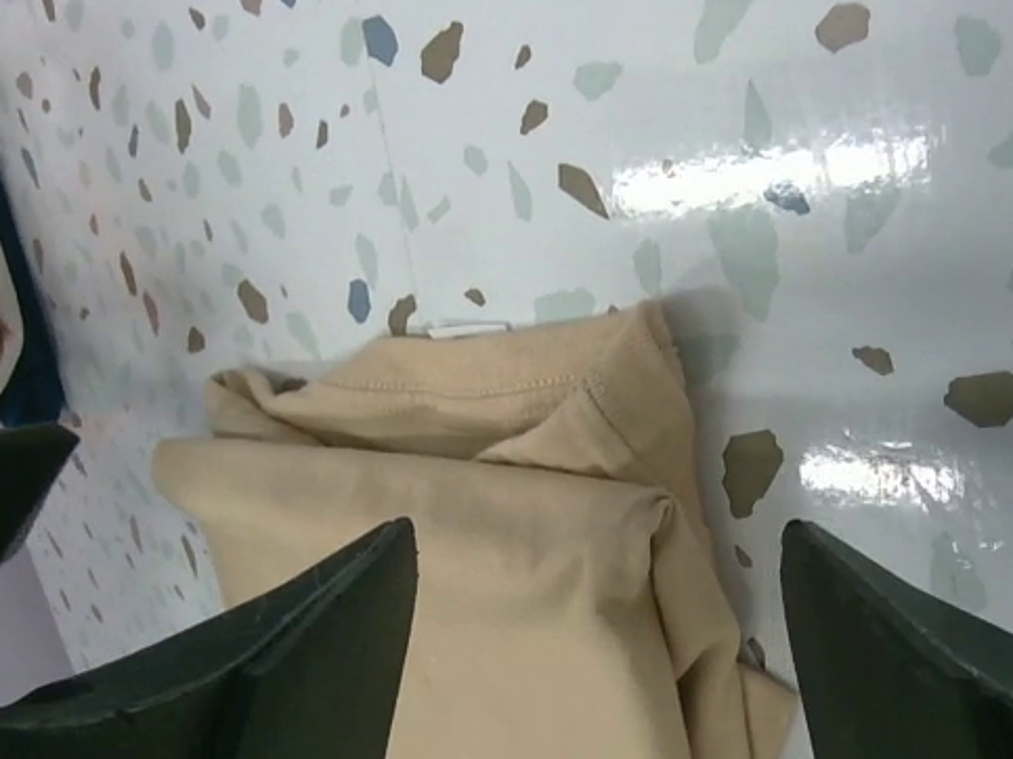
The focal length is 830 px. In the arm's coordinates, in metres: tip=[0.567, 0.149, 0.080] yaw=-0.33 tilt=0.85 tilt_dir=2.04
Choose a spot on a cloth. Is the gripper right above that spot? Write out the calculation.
Cloth: pixel (584, 747)
Going straight down, the gripper lands at: (755, 457)
Error right in the picture: about -0.024 m
Error up in the picture: about -0.074 m
Picture right, in the arm's axes = (cos(yaw), sin(yaw)) = (cos(-0.33), sin(-0.33)) = (0.946, -0.324)
Picture up, in the arm's axes = (-sin(yaw), cos(yaw)) = (0.324, 0.946)
Move = error right * picture right + error up * picture up = -0.024 * (0.946, -0.324) + (-0.074) * (0.324, 0.946) = (-0.047, -0.062) m
Target = tip + move = (0.567, 0.149) + (-0.047, -0.062) = (0.520, 0.087) m
Length of the move = sqrt((-0.047)^2 + (-0.062)^2) = 0.078 m
Lined up (within 0.02 m)? 0.078 >= 0.02, so no
